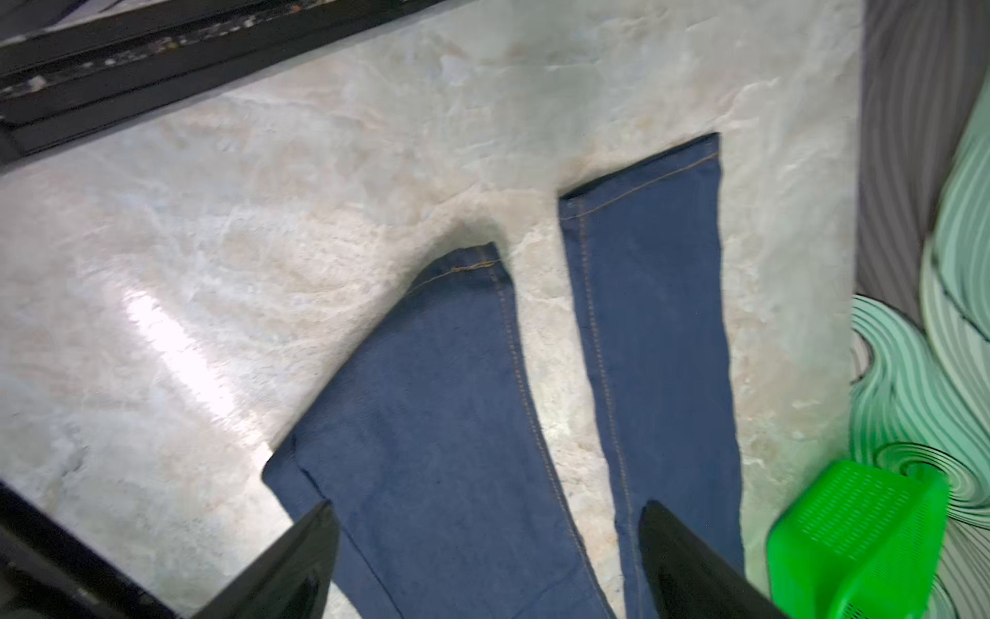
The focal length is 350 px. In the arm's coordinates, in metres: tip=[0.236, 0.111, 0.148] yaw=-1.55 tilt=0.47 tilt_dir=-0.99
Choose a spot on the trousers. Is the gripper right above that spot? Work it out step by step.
Trousers: pixel (414, 443)
Spot straight below the gripper: (400, 364)
Error right in the image ≈ 0.009 m
Error up in the image ≈ -0.061 m
Image right, in the arm's axes = (cos(yaw), sin(yaw)) = (cos(-1.55), sin(-1.55)) = (0.021, -1.000)
Image up, in the arm's axes = (-sin(yaw), cos(yaw)) = (1.000, 0.021)
Move = error right × image right + error up × image up = 0.009 × (0.021, -1.000) + (-0.061) × (1.000, 0.021) = (-0.061, -0.010) m
New position = tip + move = (0.236, 0.111) + (-0.061, -0.010) = (0.175, 0.101) m
Length of the move = √((-0.061)² + (-0.010)²) = 0.062 m
Lined up (within 0.02 m)? 0.062 ≥ 0.02, so no
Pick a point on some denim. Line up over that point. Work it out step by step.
Denim: pixel (641, 220)
Spot straight below the gripper: (400, 364)
Error right in the image ≈ 0.195 m
Error up in the image ≈ 0.080 m
Image right, in the arm's axes = (cos(yaw), sin(yaw)) = (cos(-1.55), sin(-1.55)) = (0.021, -1.000)
Image up, in the arm's axes = (-sin(yaw), cos(yaw)) = (1.000, 0.021)
Move = error right × image right + error up × image up = 0.195 × (0.021, -1.000) + 0.080 × (1.000, 0.021) = (0.084, -0.193) m
New position = tip + move = (0.236, 0.111) + (0.084, -0.193) = (0.320, -0.082) m
Length of the move = √(0.084² + (-0.193)²) = 0.210 m
Lined up before moving (within 0.02 m)? 0.210 ≥ 0.02, so no
